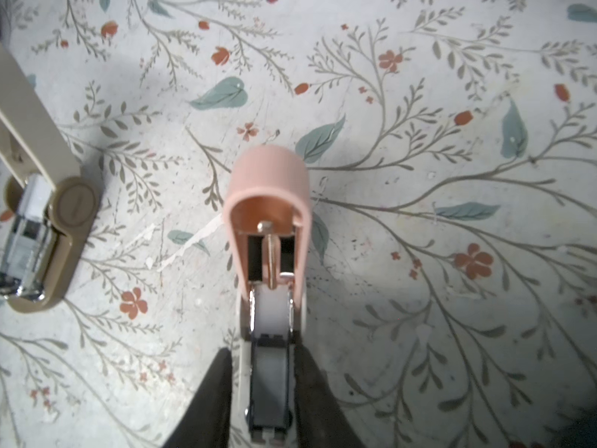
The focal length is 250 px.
i need the depth for point (431, 219)
Tell me briefly. -> The distance between the lens and point (431, 219) is 13.1 cm.
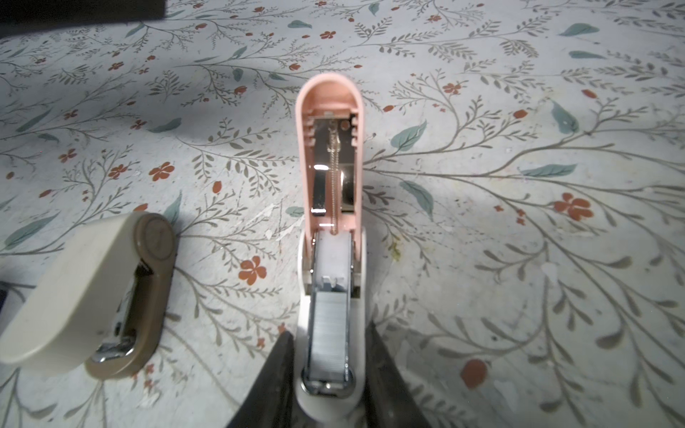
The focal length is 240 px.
i need the depth for point (107, 57)
Tell me briefly. -> The distance between the lens and point (107, 57) is 28.2 cm.
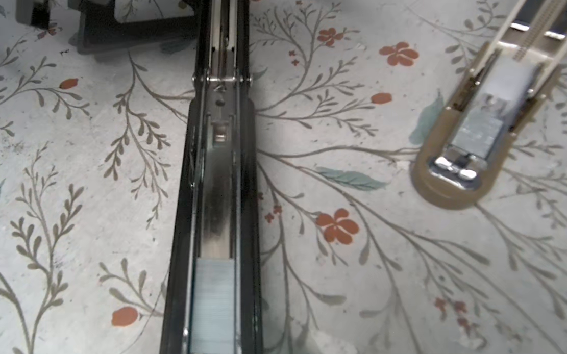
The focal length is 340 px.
i need the depth for point (37, 292)
Tell me briefly. -> The distance between the lens and point (37, 292) is 12.5 cm.
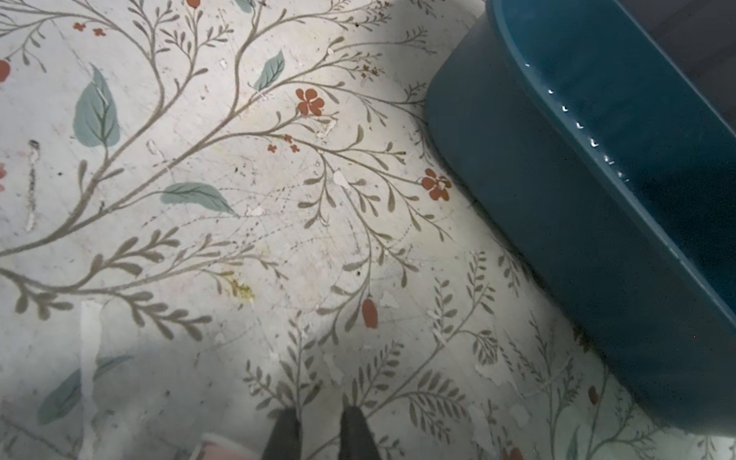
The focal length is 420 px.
i need the depth for the teal tray seen at (628, 206)
Tell me briefly. -> The distance between the lens and the teal tray seen at (628, 206) is 17.1 cm.
